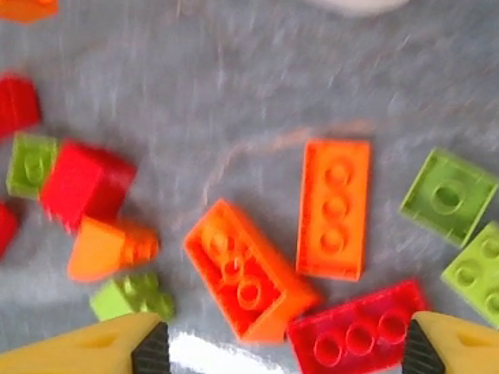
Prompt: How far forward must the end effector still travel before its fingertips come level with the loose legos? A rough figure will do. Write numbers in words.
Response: Fifteen centimetres.

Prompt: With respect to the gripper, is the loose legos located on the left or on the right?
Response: Right.

